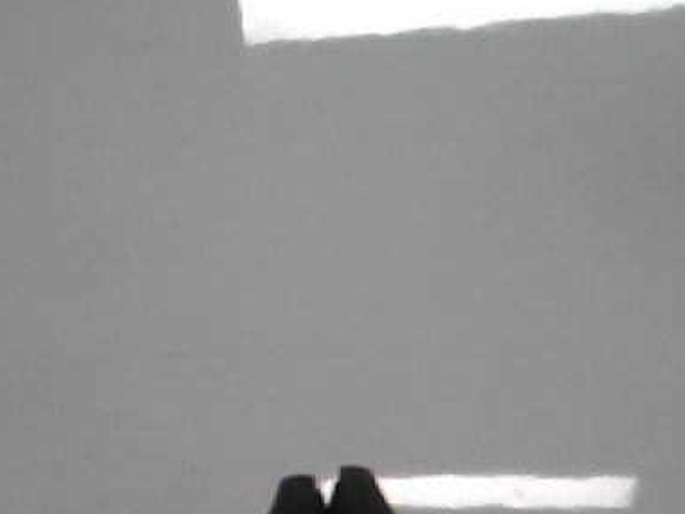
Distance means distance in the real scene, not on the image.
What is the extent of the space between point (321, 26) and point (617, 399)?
0.495 ft

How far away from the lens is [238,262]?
27.9cm

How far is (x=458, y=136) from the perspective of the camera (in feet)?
0.924

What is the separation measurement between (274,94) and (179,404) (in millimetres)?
104

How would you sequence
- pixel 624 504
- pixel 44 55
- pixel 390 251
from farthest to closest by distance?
pixel 44 55
pixel 390 251
pixel 624 504

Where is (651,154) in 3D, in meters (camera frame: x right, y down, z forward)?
(0.095, -0.031, 0.274)

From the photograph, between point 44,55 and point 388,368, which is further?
point 44,55

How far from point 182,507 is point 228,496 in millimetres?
14

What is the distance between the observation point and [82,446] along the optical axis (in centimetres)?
27.0

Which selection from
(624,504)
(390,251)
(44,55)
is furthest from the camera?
(44,55)

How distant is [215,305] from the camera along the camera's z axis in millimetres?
276

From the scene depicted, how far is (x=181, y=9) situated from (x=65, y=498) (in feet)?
0.535

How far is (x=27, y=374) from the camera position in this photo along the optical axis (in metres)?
0.277

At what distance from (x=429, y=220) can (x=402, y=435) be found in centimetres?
6.7

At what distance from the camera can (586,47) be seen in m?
0.284

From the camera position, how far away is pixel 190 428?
10.55 inches

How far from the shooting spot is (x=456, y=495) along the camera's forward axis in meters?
0.257

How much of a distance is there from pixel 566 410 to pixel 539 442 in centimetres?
1.3

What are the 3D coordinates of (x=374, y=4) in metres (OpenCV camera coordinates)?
(0.010, -0.083, 0.295)

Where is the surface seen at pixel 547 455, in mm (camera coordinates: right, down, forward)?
(60, 58, 257)

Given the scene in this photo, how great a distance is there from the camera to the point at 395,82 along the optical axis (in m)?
0.288

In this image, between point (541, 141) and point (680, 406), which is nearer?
point (680, 406)
